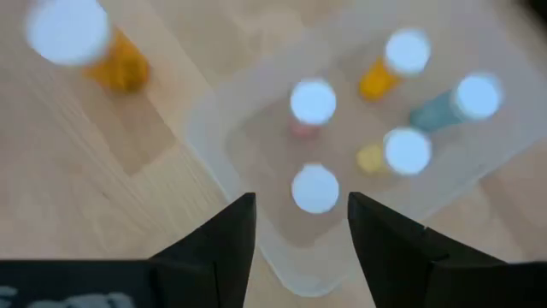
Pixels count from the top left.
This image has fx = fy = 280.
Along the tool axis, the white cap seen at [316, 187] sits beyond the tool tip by 4.1 cm.
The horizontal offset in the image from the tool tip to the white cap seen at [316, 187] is 1.2 cm to the right.
